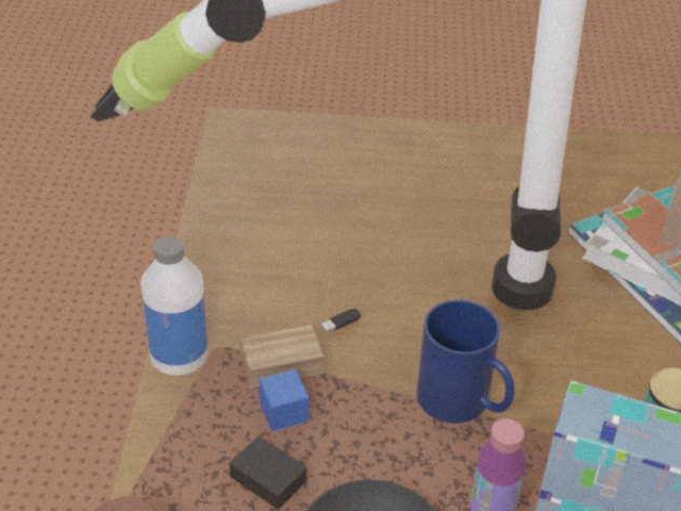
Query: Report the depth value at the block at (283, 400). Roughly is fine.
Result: 1.2 meters
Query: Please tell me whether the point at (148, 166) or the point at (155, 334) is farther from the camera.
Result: the point at (148, 166)
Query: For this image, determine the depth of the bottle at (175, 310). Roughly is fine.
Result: 1.2 meters
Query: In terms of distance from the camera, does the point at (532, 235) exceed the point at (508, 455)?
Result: yes
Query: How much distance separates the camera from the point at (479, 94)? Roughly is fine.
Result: 2.9 meters
